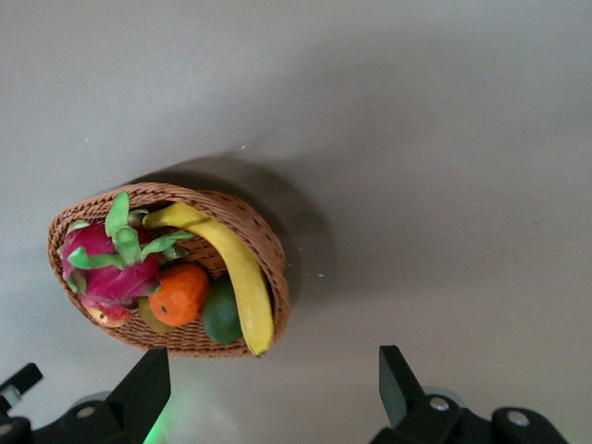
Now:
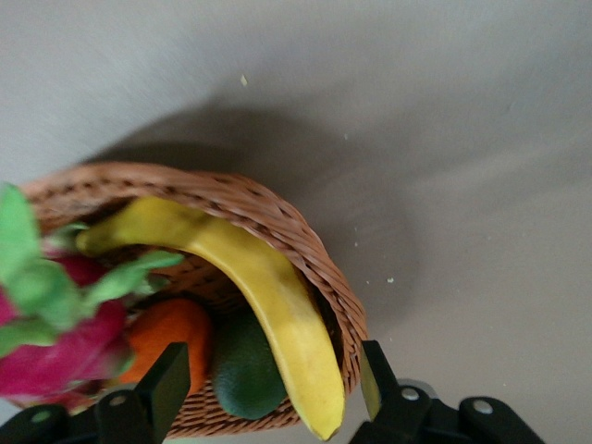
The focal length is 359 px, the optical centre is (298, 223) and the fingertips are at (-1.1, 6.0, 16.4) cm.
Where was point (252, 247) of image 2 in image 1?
[232, 238]
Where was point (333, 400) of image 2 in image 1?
[264, 332]
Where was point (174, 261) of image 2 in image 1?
[189, 236]
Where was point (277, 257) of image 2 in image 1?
[244, 246]
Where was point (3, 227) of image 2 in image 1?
[116, 208]
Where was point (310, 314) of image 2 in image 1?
[258, 281]
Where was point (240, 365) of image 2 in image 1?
[218, 308]
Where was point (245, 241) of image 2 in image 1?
[229, 235]
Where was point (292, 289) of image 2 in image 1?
[251, 266]
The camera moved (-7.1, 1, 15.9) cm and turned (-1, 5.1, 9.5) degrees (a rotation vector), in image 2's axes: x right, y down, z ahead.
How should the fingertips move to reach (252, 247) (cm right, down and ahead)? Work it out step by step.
Match in image 1: (232, 238)
Lens distortion: small
Corrected for the turn = (232, 238) rotated by (1, -5.1, -9.5) degrees = (202, 246)
Shift in x = 202 - 252 = -50 px
Pixels from centre = 202 - 298 = -96 px
Depth = (focal length * move right - pixels from centre * move ahead) / shift = (359 * (-7.1) - (-96) * 15.9) / (-50) = (-2548.9 - (-1526.4)) / (-50) = -1022.5 / (-50) = 20.4 cm
Right of the camera = (x - centre x) * depth / focal length = (252 - 298) * 20.4 / 359 = -2.6 cm
Down from the camera = (y - centre y) * depth / focal length = (247 - 223) * 20.4 / 359 = 1.4 cm
Offset = (right, down, depth) - fingertips = (-2.6, 1.4, 20.4) - (-1.1, 6.0, 16.4) = (-1.5, -4.6, 4.0) cm
Would closing now pinch that exact spot? no
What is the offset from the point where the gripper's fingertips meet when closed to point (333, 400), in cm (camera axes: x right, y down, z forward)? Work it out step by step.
Match in image 1: (264, 332)
Lens distortion: small
Corrected for the turn = (264, 332) rotated by (1, -5.1, -9.5) degrees = (250, 333)
Shift in x = 250 - 333 = -83 px
Pixels from centre = 250 - 298 = -48 px
Depth = (focal length * move right - pixels from centre * move ahead) / shift = (359 * (-7.1) - (-48) * 15.9) / (-83) = (-2548.9 - (-763.2)) / (-83) = -1785.7 / (-83) = 21.5 cm
Right of the camera = (x - centre x) * depth / focal length = (333 - 298) * 21.5 / 359 = 2.1 cm
Down from the camera = (y - centre y) * depth / focal length = (400 - 223) * 21.5 / 359 = 10.6 cm
Offset = (right, down, depth) - fingertips = (2.1, 10.6, 21.5) - (-1.1, 6.0, 16.4) = (3.2, 4.6, 5.1) cm
Would closing now pinch that exact spot? no
